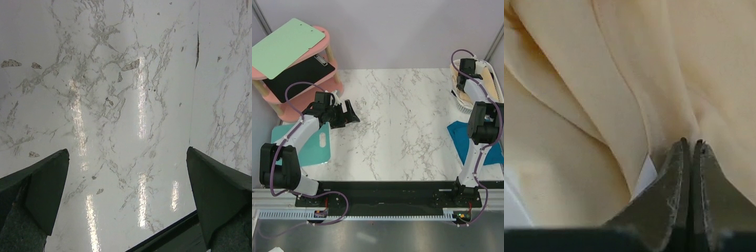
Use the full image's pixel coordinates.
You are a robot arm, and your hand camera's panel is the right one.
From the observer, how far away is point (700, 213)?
86 millimetres

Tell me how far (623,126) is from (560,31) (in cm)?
4.0

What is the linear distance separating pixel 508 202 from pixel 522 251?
133 mm

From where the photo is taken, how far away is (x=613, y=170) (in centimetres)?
15.7

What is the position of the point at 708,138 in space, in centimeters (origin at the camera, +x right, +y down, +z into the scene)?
(3.1, 0.5, 16.2)

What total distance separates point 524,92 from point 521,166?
2.6cm

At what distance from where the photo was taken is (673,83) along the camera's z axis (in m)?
0.155

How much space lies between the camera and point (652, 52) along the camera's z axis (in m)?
0.154

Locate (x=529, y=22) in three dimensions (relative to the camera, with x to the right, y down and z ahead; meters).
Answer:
(-0.034, -0.035, 0.145)

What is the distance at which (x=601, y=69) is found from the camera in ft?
0.492

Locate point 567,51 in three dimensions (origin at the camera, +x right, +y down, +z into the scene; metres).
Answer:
(-0.021, -0.026, 0.147)

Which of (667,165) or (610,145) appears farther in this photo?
(610,145)

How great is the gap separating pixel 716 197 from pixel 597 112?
6.8 centimetres

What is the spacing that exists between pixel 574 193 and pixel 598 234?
11.7 cm

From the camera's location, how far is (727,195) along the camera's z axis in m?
0.095

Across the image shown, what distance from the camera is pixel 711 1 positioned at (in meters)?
0.160

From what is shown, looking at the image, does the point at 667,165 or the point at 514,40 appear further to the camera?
the point at 514,40

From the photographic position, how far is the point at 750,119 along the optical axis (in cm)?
16.4

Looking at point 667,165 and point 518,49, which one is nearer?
point 667,165

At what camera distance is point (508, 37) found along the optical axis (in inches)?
5.86
